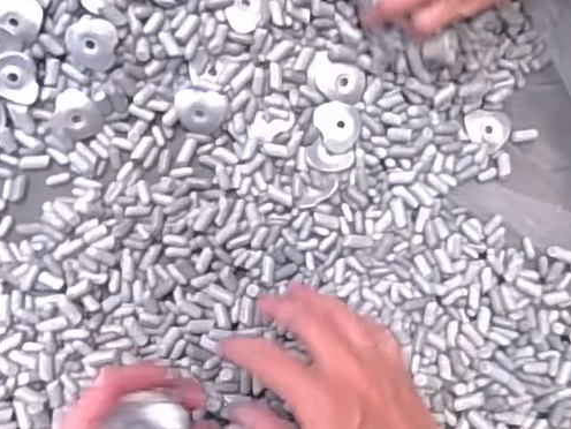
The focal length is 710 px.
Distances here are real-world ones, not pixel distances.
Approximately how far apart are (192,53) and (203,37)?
1.4cm

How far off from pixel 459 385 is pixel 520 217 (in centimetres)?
13.1

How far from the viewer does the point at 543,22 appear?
0.531 metres

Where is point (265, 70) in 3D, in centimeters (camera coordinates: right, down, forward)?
(-1.4, -10.3, 51.2)

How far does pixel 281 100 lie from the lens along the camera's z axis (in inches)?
20.09

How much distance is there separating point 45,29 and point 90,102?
56 mm

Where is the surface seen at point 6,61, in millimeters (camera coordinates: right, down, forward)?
(-190, -104, 493)

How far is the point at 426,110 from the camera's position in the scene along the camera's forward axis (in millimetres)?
526

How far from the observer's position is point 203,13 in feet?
1.629

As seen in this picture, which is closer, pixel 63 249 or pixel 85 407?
pixel 85 407

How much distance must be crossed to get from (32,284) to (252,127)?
0.188 meters

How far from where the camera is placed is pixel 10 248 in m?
0.510

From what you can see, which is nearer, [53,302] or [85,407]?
[85,407]

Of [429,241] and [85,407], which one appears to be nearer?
[85,407]

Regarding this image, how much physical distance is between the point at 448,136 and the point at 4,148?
32.4 centimetres

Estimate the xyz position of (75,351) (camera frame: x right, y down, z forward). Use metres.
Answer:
(-0.144, 0.093, 0.494)

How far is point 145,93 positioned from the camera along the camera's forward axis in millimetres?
516

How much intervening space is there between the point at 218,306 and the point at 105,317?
78 mm

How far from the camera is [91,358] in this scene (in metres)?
0.492

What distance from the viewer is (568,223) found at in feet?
1.688

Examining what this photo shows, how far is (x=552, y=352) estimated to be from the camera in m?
0.500
